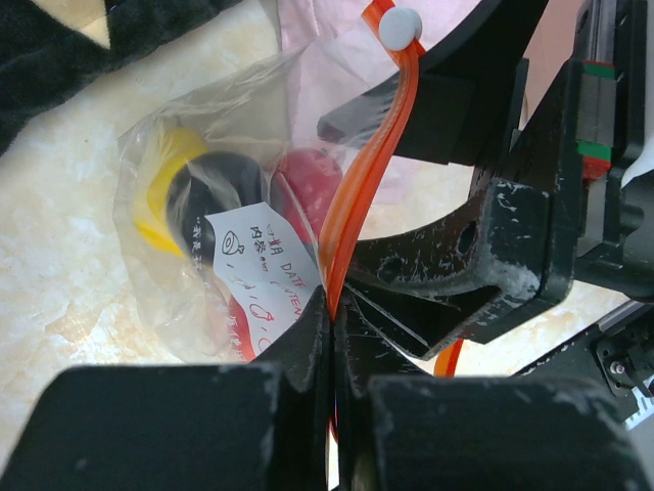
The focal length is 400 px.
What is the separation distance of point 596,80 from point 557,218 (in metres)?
0.041

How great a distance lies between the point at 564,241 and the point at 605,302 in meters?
0.450

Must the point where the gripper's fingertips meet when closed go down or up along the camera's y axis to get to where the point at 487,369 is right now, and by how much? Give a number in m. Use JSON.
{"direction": "down", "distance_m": 0.107}

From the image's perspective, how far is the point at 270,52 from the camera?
13.39 inches

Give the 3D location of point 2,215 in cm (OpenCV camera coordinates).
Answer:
(-24.9, -2.3, 29.8)

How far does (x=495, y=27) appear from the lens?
130 mm

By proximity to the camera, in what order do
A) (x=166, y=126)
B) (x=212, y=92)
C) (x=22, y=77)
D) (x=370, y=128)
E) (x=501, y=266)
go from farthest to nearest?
(x=212, y=92), (x=166, y=126), (x=22, y=77), (x=370, y=128), (x=501, y=266)

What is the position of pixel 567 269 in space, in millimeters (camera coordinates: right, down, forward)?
(43, 4, 72)

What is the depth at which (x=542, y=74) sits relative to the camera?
0.367 metres

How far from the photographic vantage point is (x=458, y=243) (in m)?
0.091

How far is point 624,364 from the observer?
16.95 inches

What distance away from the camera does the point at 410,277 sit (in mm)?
108

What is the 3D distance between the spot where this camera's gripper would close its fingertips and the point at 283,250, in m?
0.030

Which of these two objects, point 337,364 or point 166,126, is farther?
point 166,126

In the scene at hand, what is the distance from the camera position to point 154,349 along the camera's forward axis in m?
0.329

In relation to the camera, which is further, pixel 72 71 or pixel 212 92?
pixel 212 92

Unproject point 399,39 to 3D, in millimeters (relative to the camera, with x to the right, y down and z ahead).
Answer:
(26, -81, 155)

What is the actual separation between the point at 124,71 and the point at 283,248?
253 mm

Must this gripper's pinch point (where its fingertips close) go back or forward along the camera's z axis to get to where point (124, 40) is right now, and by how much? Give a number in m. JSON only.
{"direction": "forward", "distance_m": 0.108}

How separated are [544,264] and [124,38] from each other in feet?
0.948

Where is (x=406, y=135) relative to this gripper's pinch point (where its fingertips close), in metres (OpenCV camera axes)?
(0.033, -0.070, 0.035)

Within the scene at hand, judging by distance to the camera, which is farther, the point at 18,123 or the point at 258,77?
the point at 258,77

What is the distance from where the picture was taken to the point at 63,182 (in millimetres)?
307

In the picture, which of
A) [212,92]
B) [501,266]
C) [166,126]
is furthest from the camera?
[212,92]

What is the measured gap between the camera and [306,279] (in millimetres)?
154

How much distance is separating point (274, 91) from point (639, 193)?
287mm

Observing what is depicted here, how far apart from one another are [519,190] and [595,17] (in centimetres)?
6.8
